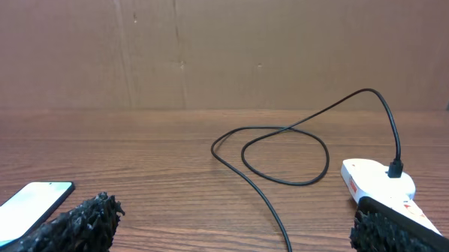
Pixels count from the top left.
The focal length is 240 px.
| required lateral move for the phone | left |
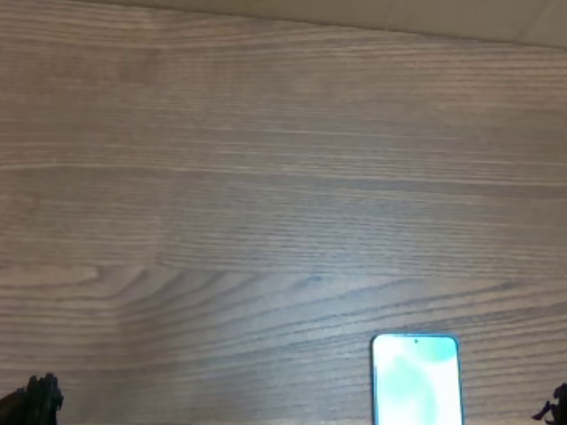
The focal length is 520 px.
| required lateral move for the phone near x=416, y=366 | right |
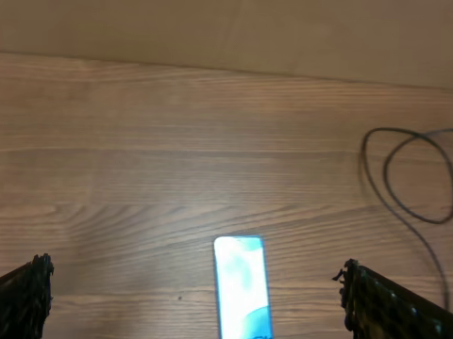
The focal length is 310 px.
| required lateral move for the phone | right |
